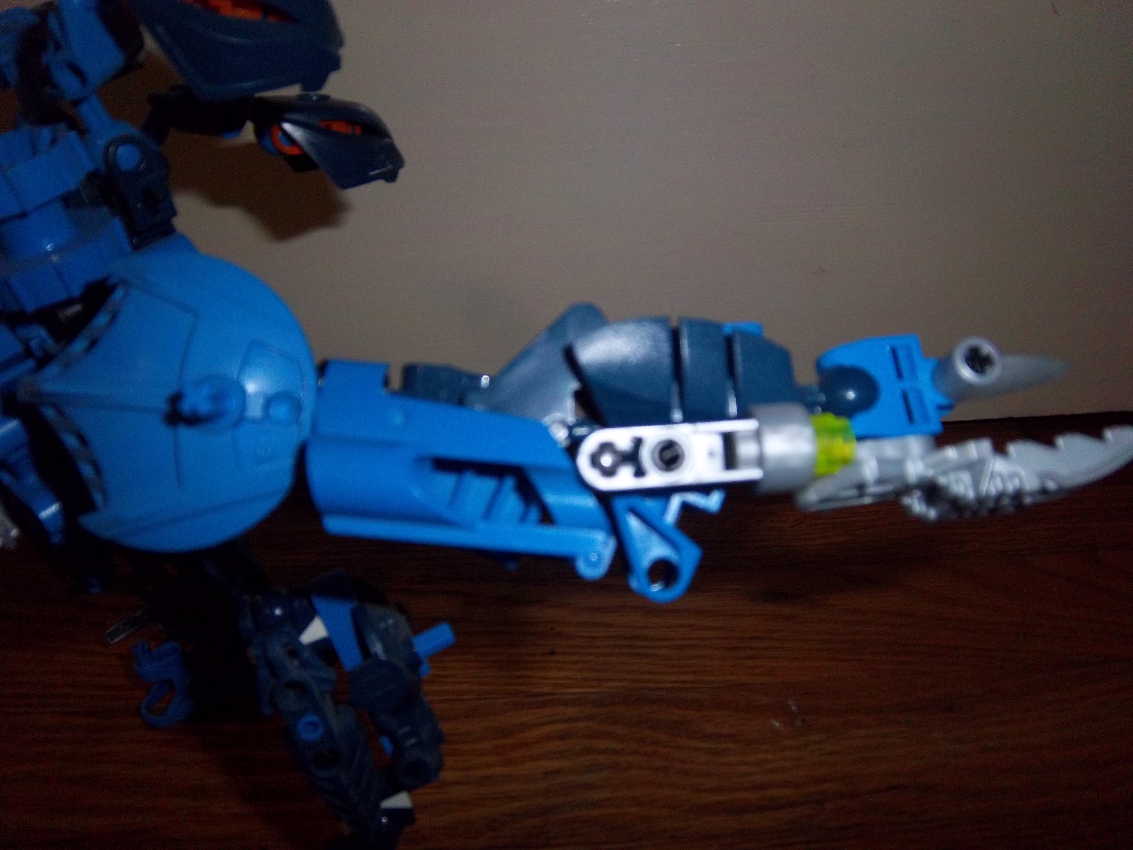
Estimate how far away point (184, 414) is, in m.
0.13
